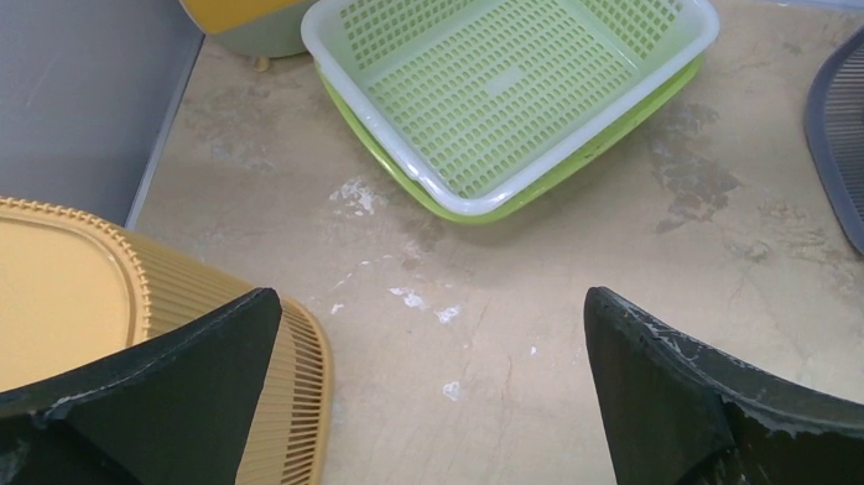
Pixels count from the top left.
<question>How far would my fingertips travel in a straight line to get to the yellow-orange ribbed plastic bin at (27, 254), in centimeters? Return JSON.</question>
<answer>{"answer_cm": 18.3}</answer>
